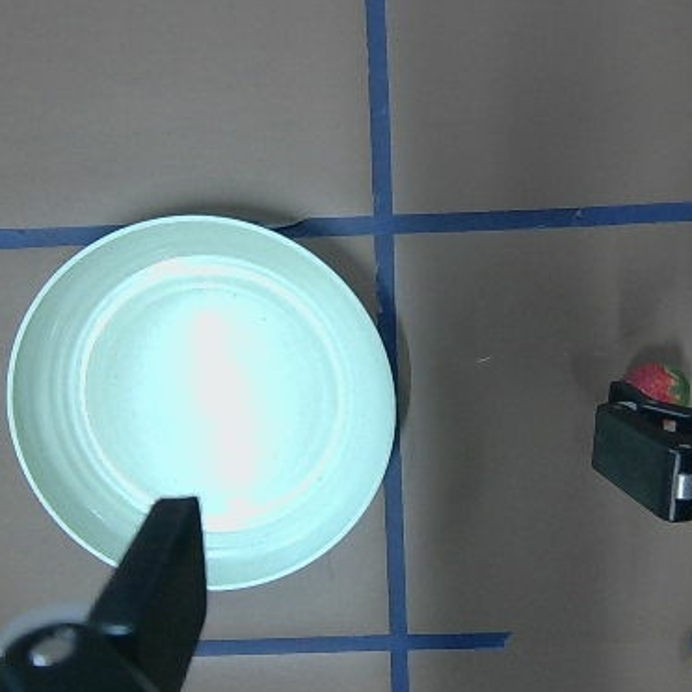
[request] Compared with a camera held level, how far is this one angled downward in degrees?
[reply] 76°.
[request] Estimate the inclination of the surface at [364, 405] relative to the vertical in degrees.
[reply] 63°.
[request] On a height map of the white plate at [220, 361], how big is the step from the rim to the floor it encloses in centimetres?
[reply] 1.9cm.
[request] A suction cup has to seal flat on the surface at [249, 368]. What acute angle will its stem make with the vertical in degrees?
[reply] 1°.
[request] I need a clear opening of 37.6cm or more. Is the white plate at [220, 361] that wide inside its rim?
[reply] No.
